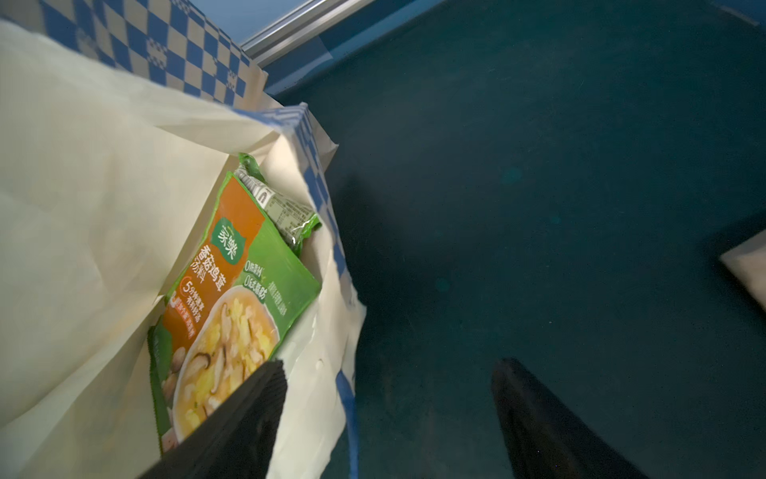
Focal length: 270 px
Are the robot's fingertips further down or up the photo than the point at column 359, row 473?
The robot's fingertips are further up in the photo.

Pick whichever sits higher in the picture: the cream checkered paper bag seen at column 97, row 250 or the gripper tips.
The cream checkered paper bag seen at column 97, row 250 is higher in the picture.

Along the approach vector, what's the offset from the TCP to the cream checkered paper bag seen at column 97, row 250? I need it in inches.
3.7 in ahead.

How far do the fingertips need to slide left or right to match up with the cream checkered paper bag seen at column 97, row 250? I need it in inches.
It comes to 7.8 in left.

